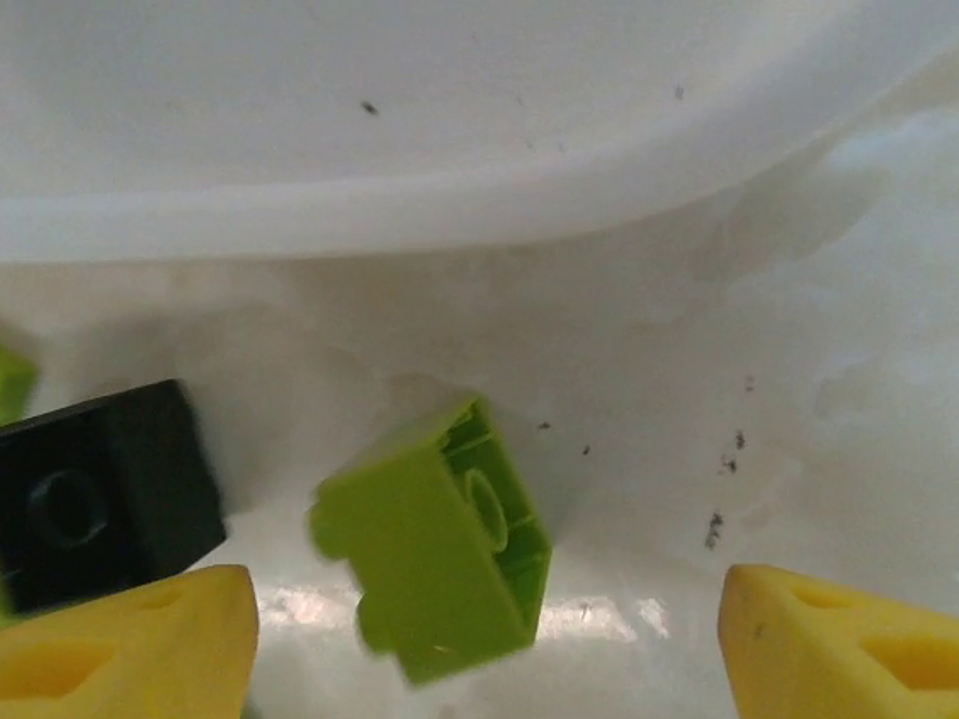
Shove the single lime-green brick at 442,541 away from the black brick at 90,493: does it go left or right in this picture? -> Right.
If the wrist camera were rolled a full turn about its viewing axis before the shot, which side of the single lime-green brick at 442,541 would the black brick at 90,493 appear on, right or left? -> Left.
